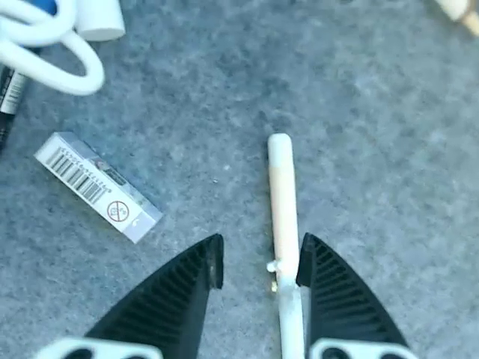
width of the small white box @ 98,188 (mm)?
19 millimeters
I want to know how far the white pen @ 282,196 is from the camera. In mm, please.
166 millimeters
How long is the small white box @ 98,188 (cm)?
5.8 centimeters
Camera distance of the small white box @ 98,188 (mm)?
149 millimeters
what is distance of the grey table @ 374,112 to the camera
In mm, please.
166 millimeters
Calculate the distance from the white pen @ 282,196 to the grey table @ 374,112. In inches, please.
2.4 inches
